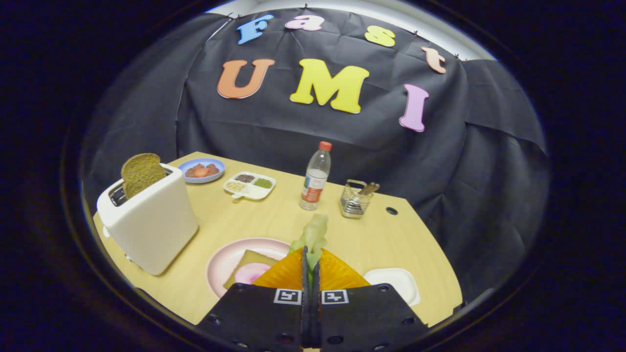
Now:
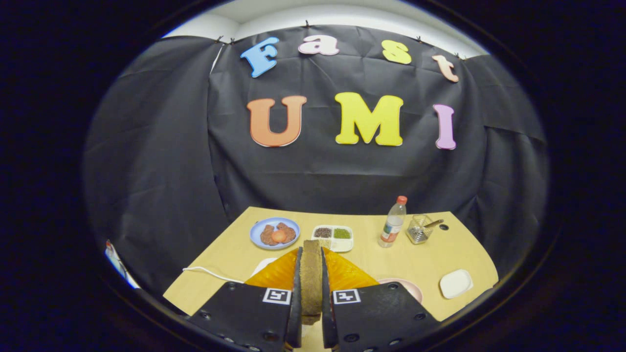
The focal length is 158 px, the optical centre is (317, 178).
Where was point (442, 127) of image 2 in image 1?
[411, 106]
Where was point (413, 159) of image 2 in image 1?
[368, 130]
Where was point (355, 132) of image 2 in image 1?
[310, 93]
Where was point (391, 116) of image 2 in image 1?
[352, 84]
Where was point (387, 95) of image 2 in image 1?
[353, 66]
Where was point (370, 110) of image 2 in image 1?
[331, 76]
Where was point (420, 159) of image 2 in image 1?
[378, 131]
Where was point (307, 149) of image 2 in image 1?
[261, 103]
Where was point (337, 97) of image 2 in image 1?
[302, 61]
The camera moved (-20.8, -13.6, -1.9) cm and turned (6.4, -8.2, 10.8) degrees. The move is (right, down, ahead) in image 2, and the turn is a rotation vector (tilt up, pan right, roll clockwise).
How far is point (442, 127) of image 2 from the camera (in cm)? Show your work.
Same point in image 1: (411, 106)
Lens distortion: too large to triangulate
Estimated depth ≈ 64.0 cm
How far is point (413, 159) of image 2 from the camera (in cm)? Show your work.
Same point in image 1: (368, 130)
Lens distortion: too large to triangulate
Estimated depth ≈ 73.6 cm
